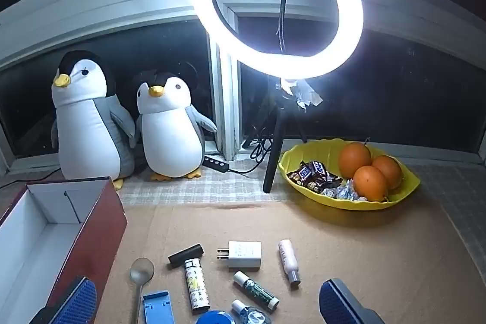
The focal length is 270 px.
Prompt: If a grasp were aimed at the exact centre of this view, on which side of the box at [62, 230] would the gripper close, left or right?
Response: right

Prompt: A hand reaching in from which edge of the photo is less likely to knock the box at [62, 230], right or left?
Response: right

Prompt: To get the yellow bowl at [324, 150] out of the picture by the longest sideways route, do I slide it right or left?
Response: left

